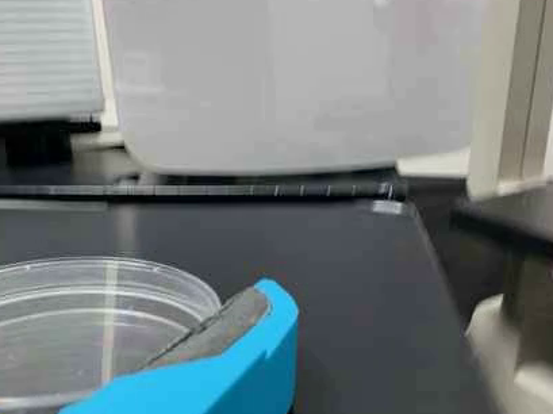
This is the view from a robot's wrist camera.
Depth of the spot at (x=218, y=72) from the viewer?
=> 16.2 inches
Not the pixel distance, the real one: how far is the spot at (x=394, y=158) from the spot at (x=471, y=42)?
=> 3.5 inches
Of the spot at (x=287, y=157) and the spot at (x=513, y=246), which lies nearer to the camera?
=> the spot at (x=513, y=246)
